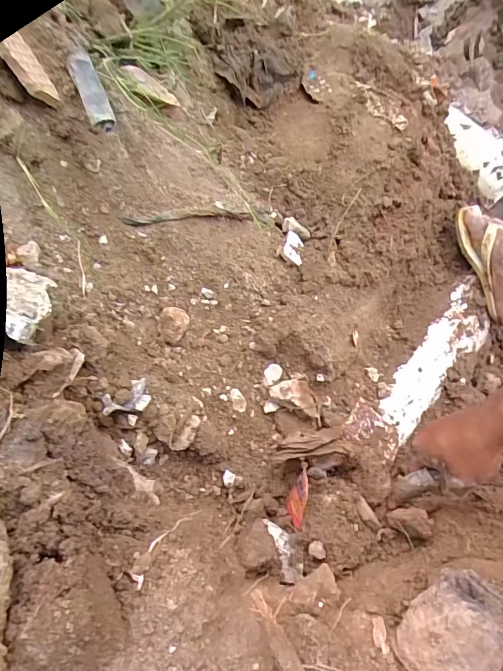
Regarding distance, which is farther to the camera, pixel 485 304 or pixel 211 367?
pixel 485 304

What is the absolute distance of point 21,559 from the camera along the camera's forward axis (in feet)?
0.814

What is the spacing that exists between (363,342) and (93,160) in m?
0.471

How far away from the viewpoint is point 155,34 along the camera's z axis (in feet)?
1.535

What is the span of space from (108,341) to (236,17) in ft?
1.609

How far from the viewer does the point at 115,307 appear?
0.460 m

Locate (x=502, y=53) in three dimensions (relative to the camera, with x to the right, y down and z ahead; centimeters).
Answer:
(51.9, -58.5, 89.1)

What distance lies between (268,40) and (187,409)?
1.773 feet

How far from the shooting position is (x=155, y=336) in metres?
0.492

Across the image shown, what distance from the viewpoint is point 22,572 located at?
0.244m

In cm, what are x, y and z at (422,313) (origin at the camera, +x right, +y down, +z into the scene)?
(29.7, -3.8, 74.8)

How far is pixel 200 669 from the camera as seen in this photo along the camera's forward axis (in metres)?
0.307

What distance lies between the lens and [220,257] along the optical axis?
53.5 cm

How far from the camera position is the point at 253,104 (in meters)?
0.657

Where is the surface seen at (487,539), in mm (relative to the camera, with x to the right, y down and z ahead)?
(242, 209, 441)

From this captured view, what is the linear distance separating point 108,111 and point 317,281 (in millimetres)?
322

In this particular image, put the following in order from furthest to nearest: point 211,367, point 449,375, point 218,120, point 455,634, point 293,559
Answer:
point 449,375
point 218,120
point 211,367
point 293,559
point 455,634

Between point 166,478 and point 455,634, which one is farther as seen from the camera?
point 166,478

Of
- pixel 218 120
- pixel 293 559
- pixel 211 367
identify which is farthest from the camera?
pixel 218 120

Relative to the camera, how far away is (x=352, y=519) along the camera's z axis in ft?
1.530

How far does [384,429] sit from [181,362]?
1.073ft

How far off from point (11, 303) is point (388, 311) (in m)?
0.569

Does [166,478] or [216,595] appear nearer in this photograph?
[216,595]
